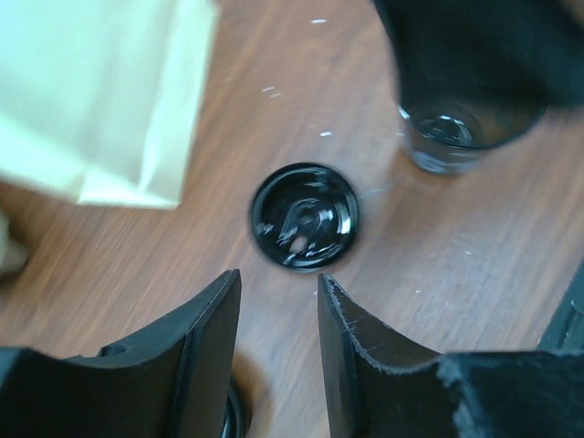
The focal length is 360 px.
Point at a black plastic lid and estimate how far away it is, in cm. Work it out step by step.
Location: (305, 209)
Edges: (266, 255), (342, 179)
Apparent size = sqrt((342 - 266)**2 + (255 - 179)**2) = 107 px
Physical size ~ 8.5 cm
Depth = focal length * physical size / apparent size = 360 * 8.5 / 107 = 28.6 cm
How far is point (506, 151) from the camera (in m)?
0.282
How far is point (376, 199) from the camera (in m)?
0.294
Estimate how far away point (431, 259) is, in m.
0.276
